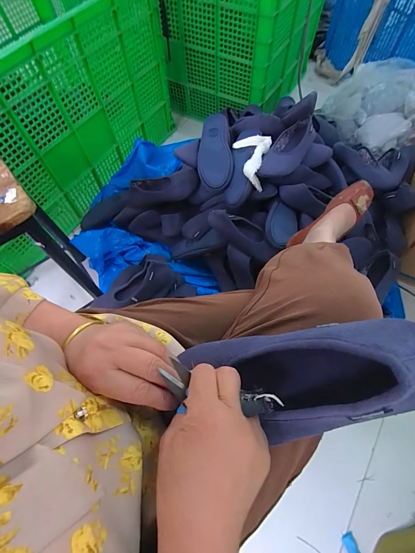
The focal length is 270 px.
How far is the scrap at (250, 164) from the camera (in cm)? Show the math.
Edge pixels: (258, 135), (258, 191)
Real span parallel to the image plane ≈ 16.4 cm
Apparent span = 191 - 135 = 56 px
Depth = focal length × real span / apparent span = 270 × 16.4 / 56 = 79.1 cm
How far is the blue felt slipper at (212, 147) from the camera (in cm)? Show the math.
Edge pixels: (216, 113), (216, 191)
Real span parallel to the image plane ≈ 23.0 cm
Apparent span = 191 - 113 = 78 px
Depth = focal length × real span / apparent span = 270 × 23.0 / 78 = 79.6 cm
